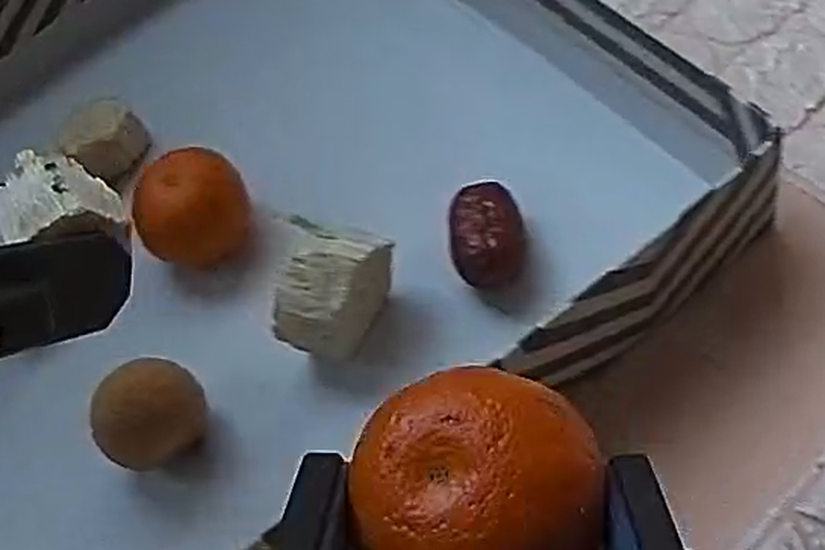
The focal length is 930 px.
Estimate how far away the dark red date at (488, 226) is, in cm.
22.8
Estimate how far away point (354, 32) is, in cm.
29.6
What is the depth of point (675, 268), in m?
0.201
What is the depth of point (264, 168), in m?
0.269
